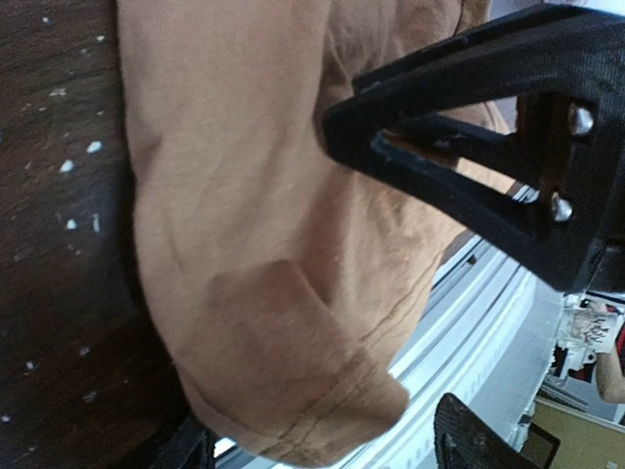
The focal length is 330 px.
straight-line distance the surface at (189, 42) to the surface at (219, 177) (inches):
1.3
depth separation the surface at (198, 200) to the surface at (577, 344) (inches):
19.3
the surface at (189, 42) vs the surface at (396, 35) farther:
surface at (396, 35)
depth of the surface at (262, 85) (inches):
3.0
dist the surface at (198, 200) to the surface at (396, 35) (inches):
3.9
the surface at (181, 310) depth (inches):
2.9
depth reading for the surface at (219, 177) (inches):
3.0
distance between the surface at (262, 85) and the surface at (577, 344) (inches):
32.0
